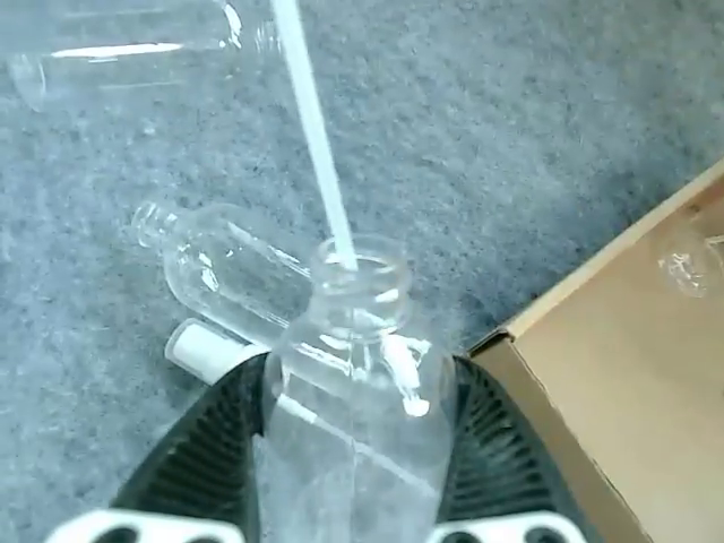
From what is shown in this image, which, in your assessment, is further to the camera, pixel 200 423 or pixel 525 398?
pixel 525 398

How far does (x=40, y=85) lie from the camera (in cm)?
21.8

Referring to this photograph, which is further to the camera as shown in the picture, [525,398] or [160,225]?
[160,225]

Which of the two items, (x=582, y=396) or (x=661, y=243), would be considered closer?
(x=582, y=396)

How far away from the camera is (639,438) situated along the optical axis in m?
0.21

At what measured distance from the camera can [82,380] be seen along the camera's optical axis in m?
0.18

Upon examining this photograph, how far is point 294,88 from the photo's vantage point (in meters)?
0.24

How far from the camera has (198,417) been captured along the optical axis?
9.4 centimetres

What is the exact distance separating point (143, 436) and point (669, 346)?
217mm

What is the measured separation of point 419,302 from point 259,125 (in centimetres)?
10.7

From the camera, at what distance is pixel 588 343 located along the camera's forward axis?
0.22 meters

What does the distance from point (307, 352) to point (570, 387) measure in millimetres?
138

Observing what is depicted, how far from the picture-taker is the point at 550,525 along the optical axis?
7.6 cm

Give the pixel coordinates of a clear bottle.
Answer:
(356, 375)

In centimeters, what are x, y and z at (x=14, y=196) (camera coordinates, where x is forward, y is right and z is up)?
(20.0, -14.1, 3.0)

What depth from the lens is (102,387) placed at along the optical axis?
182mm

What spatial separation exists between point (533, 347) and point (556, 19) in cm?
18.9

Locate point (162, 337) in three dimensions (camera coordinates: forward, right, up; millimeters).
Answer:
(191, -80, -25)
